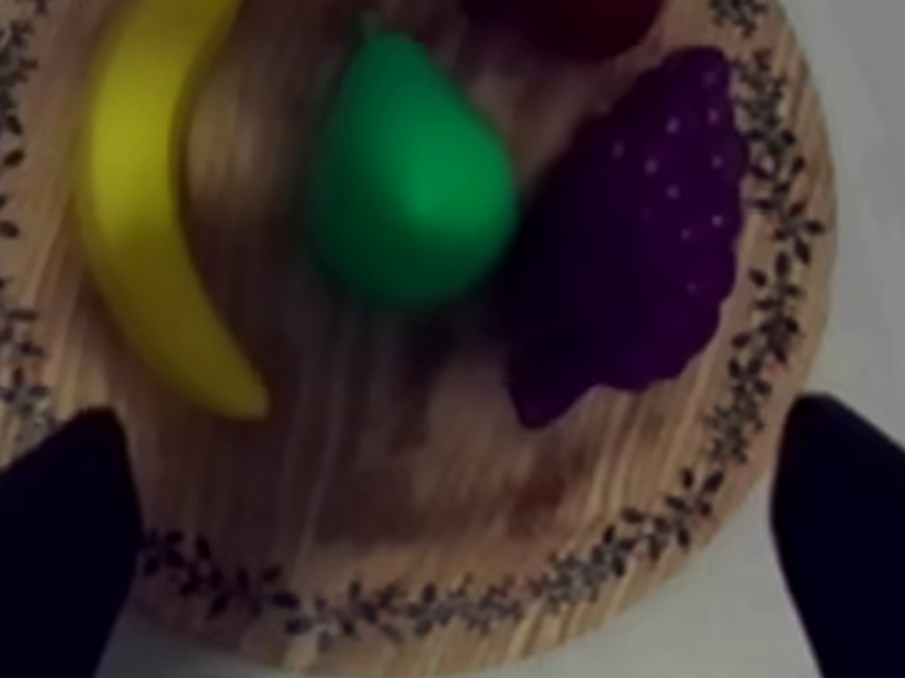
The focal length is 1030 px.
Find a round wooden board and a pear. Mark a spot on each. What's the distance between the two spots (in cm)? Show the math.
Round wooden board: at (398, 538), depth ~ 31.4 cm
Pear: at (408, 213), depth ~ 27.4 cm
Difference across the image ~ 10.4 cm
Depth difference = 31.4 - 27.4 = 4.0 cm
Distance = sqrt(difference across the image**2 + depth difference**2) = sqrt(10.4**2 + 4.0**2) = 11.1 cm
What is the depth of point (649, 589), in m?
0.324
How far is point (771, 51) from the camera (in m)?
0.344
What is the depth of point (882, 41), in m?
0.365
